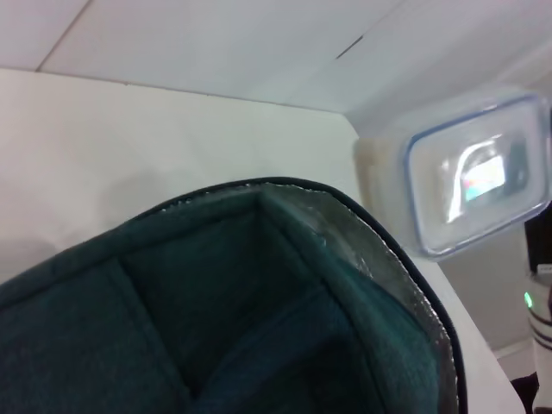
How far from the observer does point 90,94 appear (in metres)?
0.467

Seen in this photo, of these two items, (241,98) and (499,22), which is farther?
(499,22)

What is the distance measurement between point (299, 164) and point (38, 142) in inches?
14.72

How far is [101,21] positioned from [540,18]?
794 mm

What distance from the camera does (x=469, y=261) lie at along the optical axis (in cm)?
160.3

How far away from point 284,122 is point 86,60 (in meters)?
0.332

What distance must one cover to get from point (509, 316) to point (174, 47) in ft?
4.755

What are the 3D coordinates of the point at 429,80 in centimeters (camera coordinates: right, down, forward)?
(28.4, -23.1, 94.8)

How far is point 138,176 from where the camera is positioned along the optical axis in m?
0.460

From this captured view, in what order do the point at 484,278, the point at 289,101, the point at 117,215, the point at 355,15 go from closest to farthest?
1. the point at 117,215
2. the point at 355,15
3. the point at 289,101
4. the point at 484,278

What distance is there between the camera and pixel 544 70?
1.309 m

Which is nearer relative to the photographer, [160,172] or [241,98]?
[160,172]

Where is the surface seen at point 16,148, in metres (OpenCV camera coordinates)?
(-0.182, -0.043, 0.380)

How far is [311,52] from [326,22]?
55mm

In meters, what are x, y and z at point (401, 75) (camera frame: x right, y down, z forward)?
(0.211, -0.216, 0.851)

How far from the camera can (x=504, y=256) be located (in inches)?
61.16

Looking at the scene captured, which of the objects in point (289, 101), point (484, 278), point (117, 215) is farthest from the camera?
point (484, 278)

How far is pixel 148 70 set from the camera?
1.658 ft

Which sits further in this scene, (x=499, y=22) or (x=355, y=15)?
(x=499, y=22)

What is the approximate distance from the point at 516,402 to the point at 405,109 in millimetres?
562

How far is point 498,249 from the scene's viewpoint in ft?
5.102

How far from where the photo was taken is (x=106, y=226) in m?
0.405

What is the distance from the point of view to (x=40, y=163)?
389 millimetres
